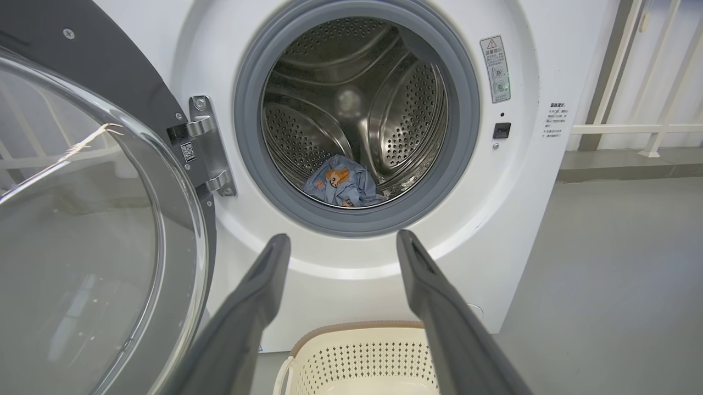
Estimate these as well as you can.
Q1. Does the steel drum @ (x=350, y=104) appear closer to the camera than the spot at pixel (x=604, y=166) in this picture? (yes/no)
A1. yes

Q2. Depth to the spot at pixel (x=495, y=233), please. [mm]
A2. 408 millimeters

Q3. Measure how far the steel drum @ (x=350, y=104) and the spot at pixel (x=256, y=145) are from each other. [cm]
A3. 35.0 centimeters

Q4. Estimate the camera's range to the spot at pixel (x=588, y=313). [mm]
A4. 578 millimeters

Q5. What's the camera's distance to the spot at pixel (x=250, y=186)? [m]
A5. 0.367 meters

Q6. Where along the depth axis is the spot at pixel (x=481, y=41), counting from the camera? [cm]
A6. 29.8 centimeters

